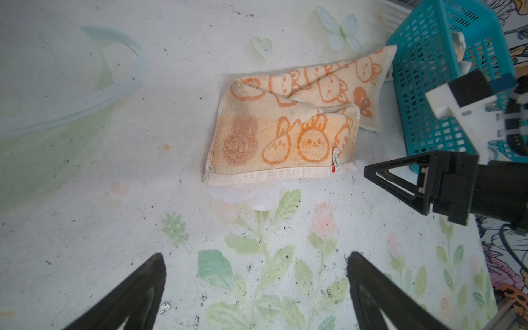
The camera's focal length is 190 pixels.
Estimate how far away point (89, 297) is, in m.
0.164
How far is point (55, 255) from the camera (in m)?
0.160
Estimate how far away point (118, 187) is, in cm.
18.3
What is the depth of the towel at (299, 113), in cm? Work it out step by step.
Actual span ≈ 15.0 cm
Endpoints: (290, 71), (313, 177)
Span in pixels = √((313 - 290)² + (177 - 71)²) = 108 px
Distance from the camera = focal length × actual span / span in pixels = 190 × 15.0 / 108 = 26.4 cm
